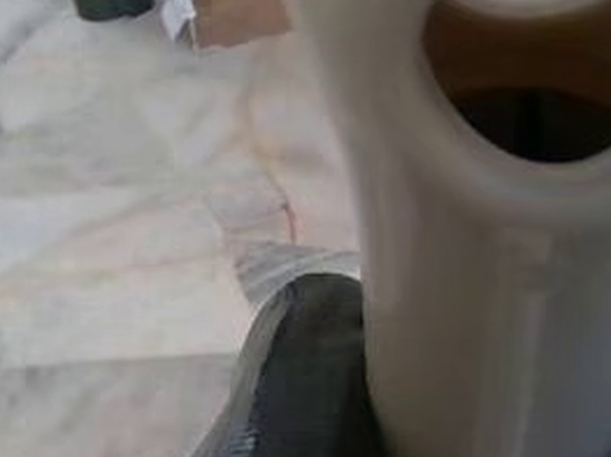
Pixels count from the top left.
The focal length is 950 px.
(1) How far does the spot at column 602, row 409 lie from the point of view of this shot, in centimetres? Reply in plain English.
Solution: The distance between the camera and the spot at column 602, row 409 comes out to 6.5 cm.
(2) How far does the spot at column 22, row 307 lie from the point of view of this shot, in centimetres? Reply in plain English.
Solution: The distance between the camera and the spot at column 22, row 307 comes out to 119.9 cm.
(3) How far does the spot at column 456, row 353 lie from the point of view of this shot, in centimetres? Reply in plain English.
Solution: The distance between the camera and the spot at column 456, row 353 comes out to 6.3 cm.
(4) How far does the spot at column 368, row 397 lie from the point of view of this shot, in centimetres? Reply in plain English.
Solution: The distance between the camera and the spot at column 368, row 397 comes out to 7.2 cm.
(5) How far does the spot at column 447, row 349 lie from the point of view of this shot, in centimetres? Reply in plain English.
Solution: The distance between the camera and the spot at column 447, row 349 comes out to 6.3 cm.
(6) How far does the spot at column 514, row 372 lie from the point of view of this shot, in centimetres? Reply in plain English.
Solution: The distance between the camera and the spot at column 514, row 372 comes out to 6.2 cm.
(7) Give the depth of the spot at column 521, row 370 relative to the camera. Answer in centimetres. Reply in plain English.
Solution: The camera sees the spot at column 521, row 370 at a depth of 6.2 cm.
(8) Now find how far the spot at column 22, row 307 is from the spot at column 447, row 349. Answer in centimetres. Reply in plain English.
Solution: The estimated distance from the spot at column 22, row 307 to the spot at column 447, row 349 is 119.3 cm.
